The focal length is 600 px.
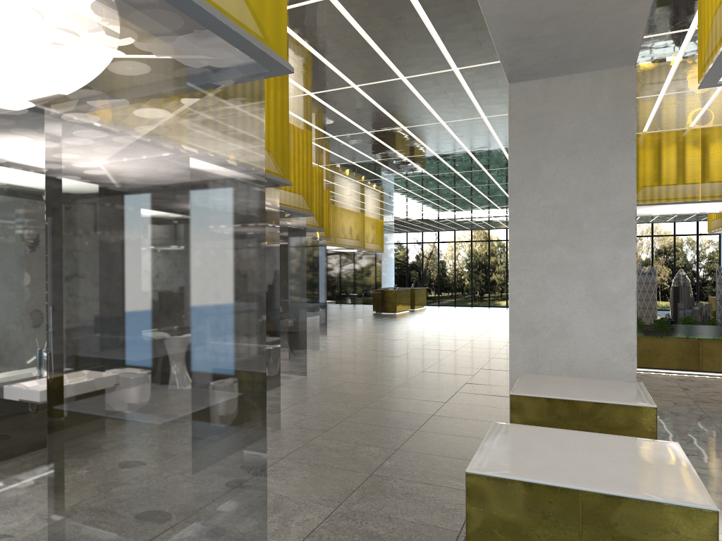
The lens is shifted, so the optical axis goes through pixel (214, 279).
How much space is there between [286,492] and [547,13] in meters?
6.12

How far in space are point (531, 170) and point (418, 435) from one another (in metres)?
4.37

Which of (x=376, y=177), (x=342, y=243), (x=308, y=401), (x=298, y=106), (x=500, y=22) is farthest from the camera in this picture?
(x=342, y=243)

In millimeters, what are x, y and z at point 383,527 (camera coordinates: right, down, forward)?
(1614, 2385, 5775)

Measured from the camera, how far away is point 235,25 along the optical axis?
3535 millimetres

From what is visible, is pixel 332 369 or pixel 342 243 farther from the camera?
pixel 342 243

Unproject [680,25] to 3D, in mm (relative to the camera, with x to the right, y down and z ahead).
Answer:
(6485, -3540, 8358)

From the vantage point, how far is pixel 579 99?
345 inches

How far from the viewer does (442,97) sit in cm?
1174

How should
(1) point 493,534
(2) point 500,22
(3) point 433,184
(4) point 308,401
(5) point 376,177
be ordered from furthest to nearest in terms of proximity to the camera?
(3) point 433,184, (5) point 376,177, (4) point 308,401, (2) point 500,22, (1) point 493,534

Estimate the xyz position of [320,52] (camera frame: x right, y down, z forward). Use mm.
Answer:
(1655, -3534, 9351)

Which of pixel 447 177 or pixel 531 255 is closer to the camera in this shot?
pixel 531 255

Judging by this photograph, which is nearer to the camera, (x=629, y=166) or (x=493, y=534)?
(x=493, y=534)

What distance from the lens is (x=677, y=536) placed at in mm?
3359

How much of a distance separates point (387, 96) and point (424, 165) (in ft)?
26.1

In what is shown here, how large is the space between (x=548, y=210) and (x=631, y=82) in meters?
2.00

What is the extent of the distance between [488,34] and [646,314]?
12.4 metres

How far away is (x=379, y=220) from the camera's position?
122 feet

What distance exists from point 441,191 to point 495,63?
15.7 m

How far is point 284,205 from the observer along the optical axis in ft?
43.1

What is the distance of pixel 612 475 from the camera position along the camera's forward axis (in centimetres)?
380

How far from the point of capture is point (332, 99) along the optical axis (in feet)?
38.9

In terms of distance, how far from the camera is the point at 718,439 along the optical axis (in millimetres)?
8853
